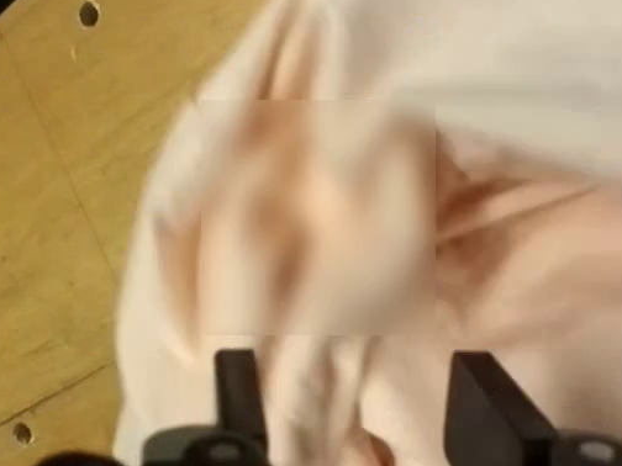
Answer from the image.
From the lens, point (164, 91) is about 32 centimetres away.
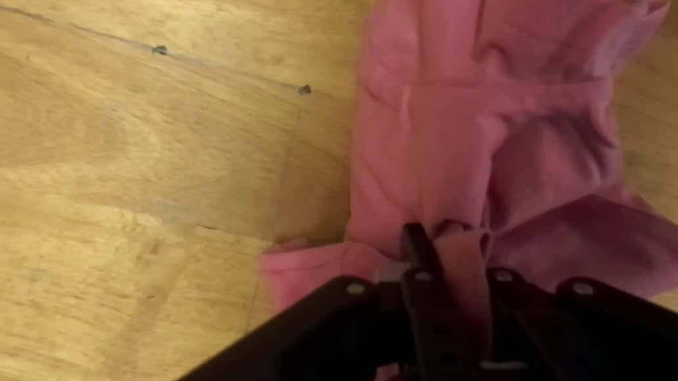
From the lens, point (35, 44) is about 22 centimetres away.
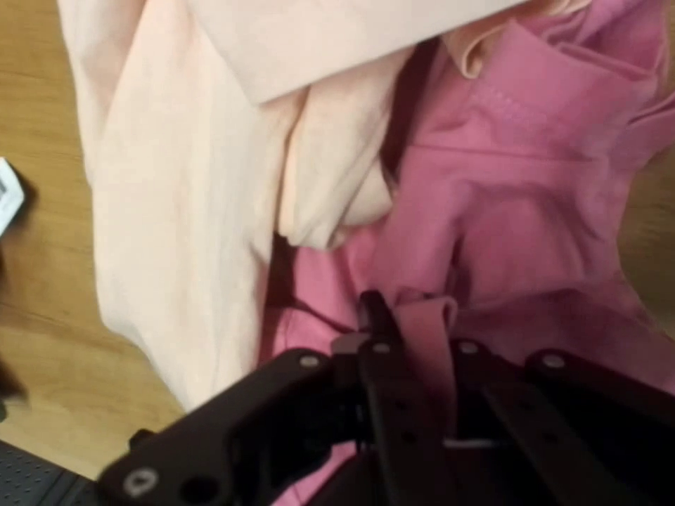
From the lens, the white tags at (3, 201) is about 28 centimetres away.
